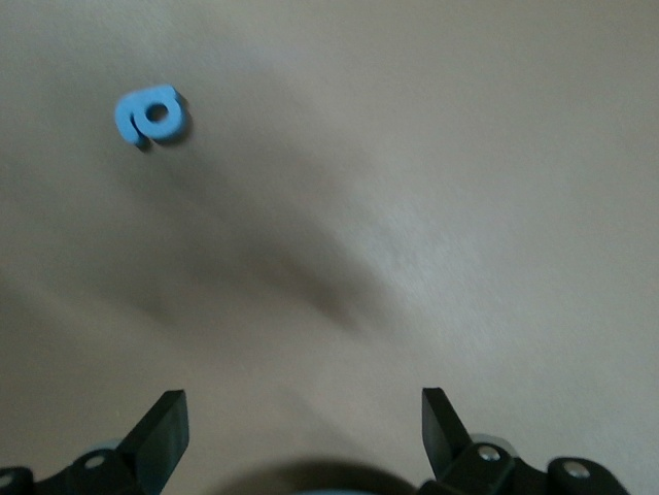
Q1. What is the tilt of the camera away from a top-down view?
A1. About 7 deg

